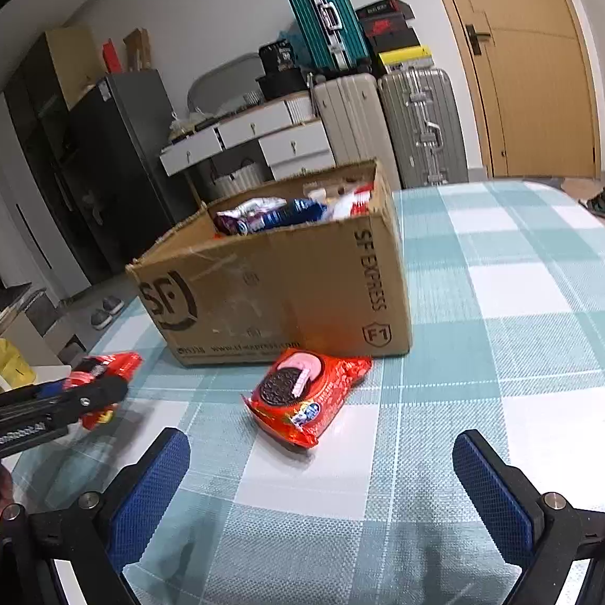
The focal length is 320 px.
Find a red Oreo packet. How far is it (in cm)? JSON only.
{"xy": [298, 398], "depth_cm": 18.8}
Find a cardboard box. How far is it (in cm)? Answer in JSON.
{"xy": [325, 286], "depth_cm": 19.9}
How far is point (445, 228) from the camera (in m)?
0.365
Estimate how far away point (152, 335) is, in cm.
38.5
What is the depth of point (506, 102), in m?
1.430
